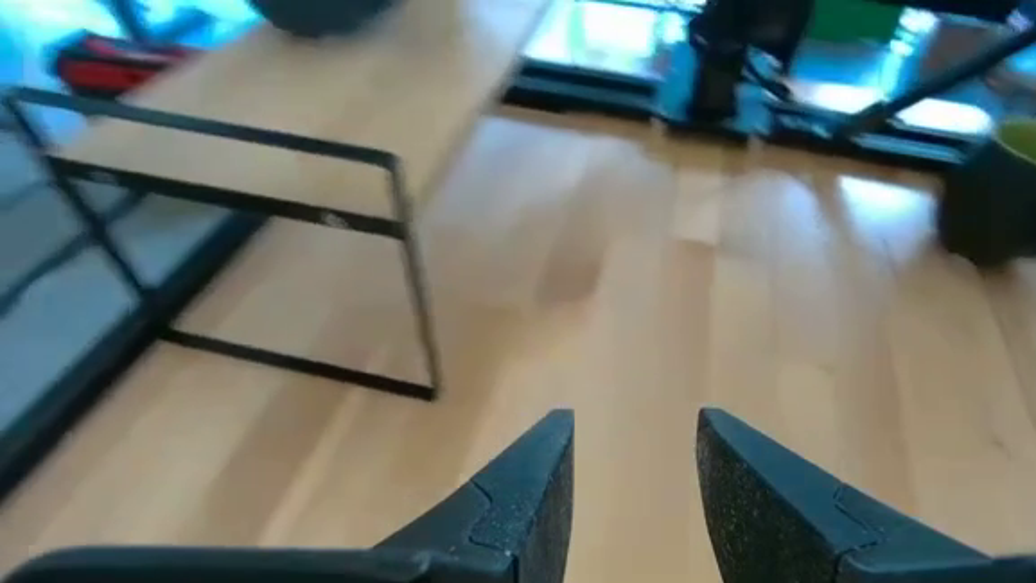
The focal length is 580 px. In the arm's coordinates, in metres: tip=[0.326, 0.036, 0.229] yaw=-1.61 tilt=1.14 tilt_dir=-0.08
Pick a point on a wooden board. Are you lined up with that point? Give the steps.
Wooden board: pixel (676, 277)
Spot straight below the gripper: below the picture
Gap right in the picture ≈ 0.088 m
Gap up in the picture ≈ 0.318 m
Picture right, in the arm's axes = (cos(yaw), sin(yaw)) = (cos(-1.61), sin(-1.61)) = (-0.039, -0.999)
Picture up, in the arm's axes = (-sin(yaw), cos(yaw)) = (0.999, -0.039)
Move = gap right × picture right + gap up × picture up = 0.088 × (-0.039, -0.999) + 0.318 × (0.999, -0.039) = (0.314, -0.100) m
Target = tip + move = (0.326, 0.036) + (0.314, -0.100) = (0.640, -0.064) m
Distance to move = √(0.314² + (-0.100)²) = 0.330 m
Lined up (within 0.02 m)? 0.330 ≥ 0.02, so no
